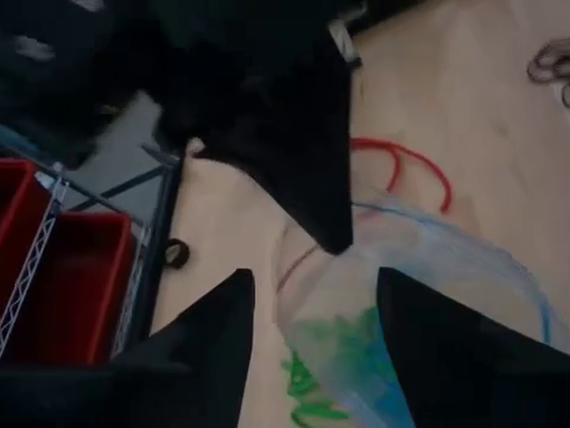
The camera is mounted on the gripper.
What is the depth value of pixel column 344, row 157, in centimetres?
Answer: 15 cm
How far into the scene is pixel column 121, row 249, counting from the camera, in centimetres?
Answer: 125 cm
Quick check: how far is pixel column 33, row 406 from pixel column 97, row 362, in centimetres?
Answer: 126 cm
